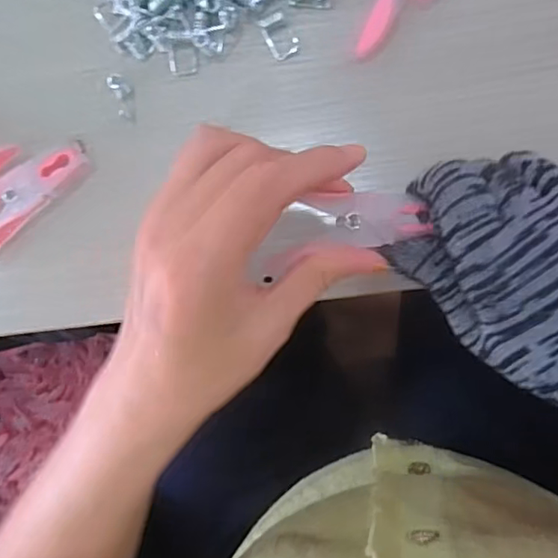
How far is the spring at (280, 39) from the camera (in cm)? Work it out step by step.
Opposite edges: (266, 15), (291, 58)
Actual size: about 2.6 cm
Size in the image = sqrt((291 - 266)^2 + (58 - 15)^2) = 50 px
Focal length: about 560 px
Depth = focal length * actual size / size in the image = 560 * 2.6 / 50 = 29.1 cm
